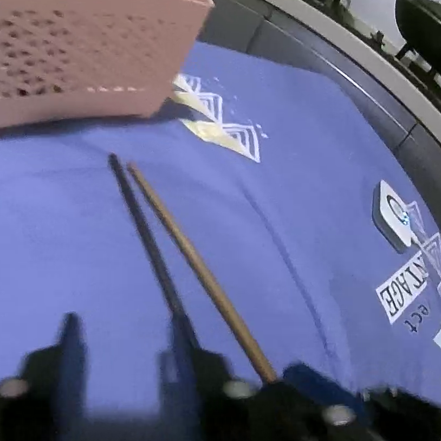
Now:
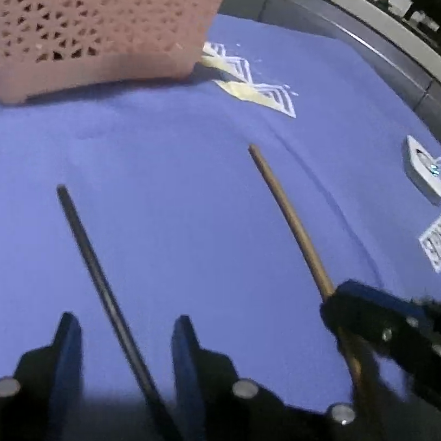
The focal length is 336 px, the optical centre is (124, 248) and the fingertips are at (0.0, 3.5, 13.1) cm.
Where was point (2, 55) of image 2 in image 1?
out of view
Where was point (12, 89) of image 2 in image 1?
out of view
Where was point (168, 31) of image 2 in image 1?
[135, 72]
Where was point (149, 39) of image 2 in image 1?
[115, 80]
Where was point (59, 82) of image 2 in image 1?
[24, 117]
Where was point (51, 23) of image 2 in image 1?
[17, 61]
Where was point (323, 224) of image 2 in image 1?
[270, 278]
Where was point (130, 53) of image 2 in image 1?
[95, 92]
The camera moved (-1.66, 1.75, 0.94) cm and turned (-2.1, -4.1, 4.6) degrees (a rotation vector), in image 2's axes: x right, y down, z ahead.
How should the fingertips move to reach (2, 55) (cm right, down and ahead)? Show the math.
Match in image 1: out of view, so can't triangulate
Depth ≈ 15.3 cm
Right of the camera ≈ -6.7 cm
Down from the camera ≈ -10.6 cm
From the fingertips = (right, down, depth) − fingertips = (-6.7, -10.6, 15.3) − (0.0, 3.5, 13.1) = (-6.7, -14.1, 2.2) cm
Between the fingers? no
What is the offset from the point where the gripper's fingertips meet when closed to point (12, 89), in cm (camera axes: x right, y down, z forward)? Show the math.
Match in image 1: out of view, so can't triangulate
Depth ≈ 17.6 cm
Right of the camera ≈ -6.7 cm
Down from the camera ≈ -9.5 cm
From the fingertips = (right, down, depth) − fingertips = (-6.7, -9.5, 17.6) − (0.0, 3.5, 13.1) = (-6.7, -13.0, 4.5) cm
Between the fingers? no
